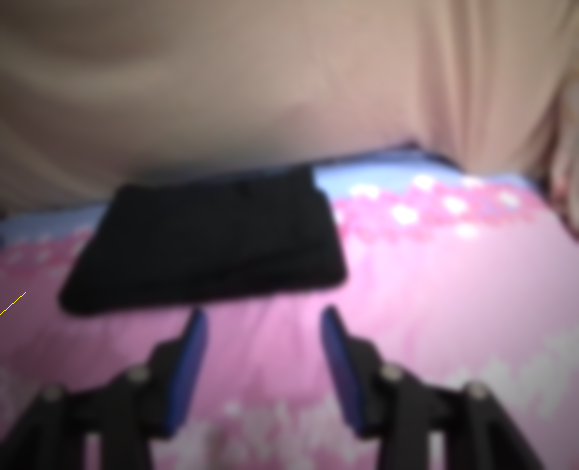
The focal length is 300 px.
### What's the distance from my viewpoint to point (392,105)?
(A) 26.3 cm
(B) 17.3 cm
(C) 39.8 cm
C

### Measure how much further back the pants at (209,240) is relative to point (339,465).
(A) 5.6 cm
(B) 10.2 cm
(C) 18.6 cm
C

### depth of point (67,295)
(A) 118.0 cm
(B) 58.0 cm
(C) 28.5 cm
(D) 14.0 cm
C

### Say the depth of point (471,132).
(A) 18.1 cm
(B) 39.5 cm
B

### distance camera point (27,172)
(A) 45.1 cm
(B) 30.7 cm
A

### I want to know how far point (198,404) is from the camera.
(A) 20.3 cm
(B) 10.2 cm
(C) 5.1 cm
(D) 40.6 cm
A

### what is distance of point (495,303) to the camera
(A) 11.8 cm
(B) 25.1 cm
B

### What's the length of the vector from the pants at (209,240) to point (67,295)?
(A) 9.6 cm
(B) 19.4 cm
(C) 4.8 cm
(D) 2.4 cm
B

